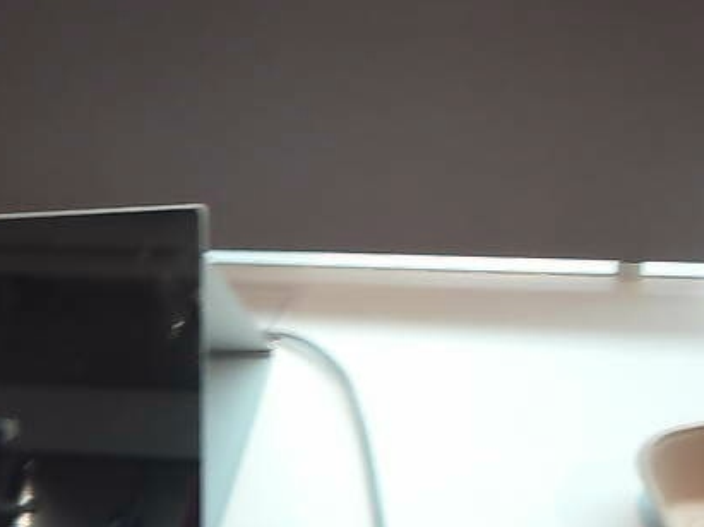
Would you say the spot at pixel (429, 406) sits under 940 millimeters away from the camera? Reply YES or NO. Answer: YES
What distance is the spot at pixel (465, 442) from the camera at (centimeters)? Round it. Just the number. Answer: 56
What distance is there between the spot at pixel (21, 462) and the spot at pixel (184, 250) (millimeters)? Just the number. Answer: 177
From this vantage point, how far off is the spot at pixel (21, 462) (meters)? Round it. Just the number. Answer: 0.50
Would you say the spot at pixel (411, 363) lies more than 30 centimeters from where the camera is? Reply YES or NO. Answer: YES
